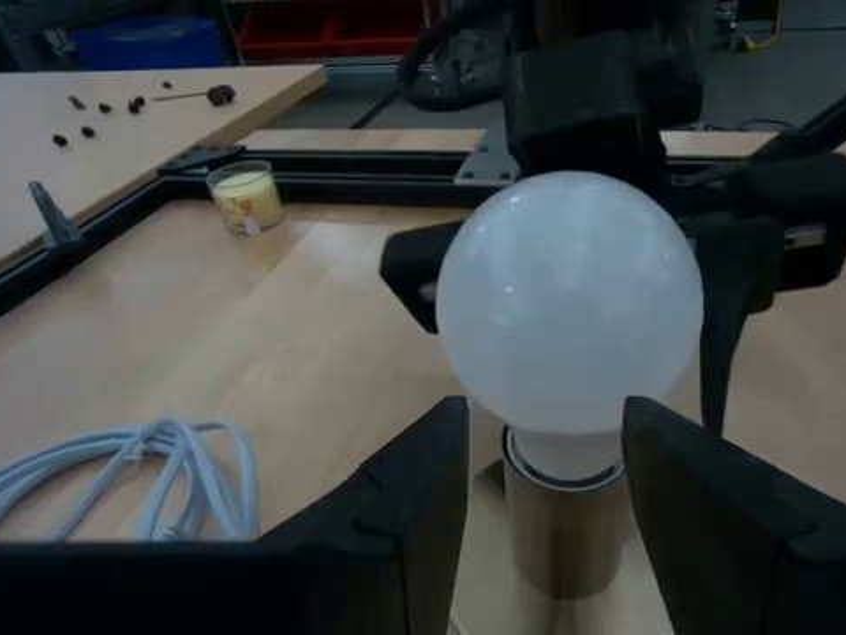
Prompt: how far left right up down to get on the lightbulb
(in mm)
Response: Right: 6 mm, then up: 21 mm.

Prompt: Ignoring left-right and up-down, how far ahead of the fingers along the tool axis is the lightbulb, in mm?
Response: 22 mm.

